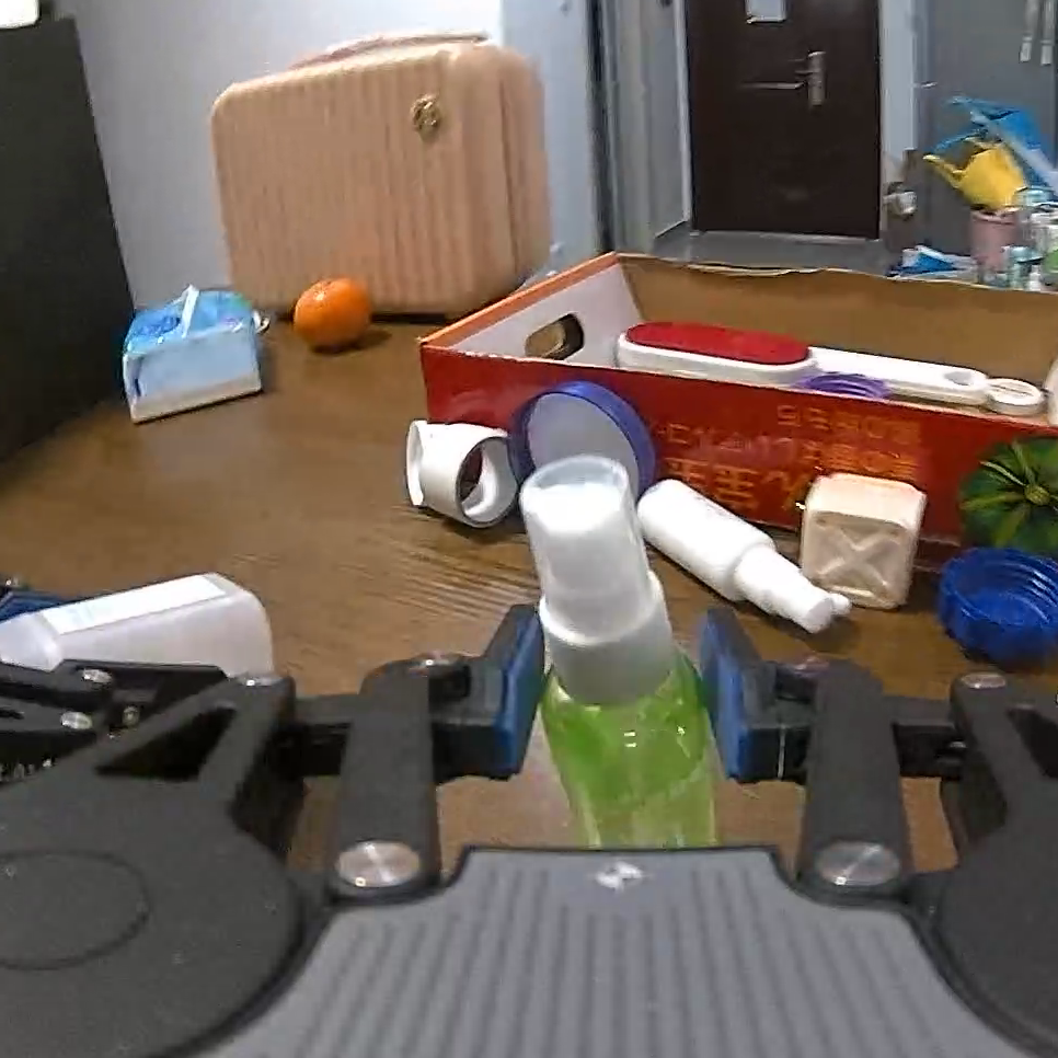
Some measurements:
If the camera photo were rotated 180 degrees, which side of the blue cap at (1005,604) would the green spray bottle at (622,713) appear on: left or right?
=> right
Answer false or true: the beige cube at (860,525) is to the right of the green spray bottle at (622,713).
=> true
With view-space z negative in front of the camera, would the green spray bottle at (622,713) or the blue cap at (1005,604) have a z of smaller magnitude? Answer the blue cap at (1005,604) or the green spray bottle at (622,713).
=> the green spray bottle
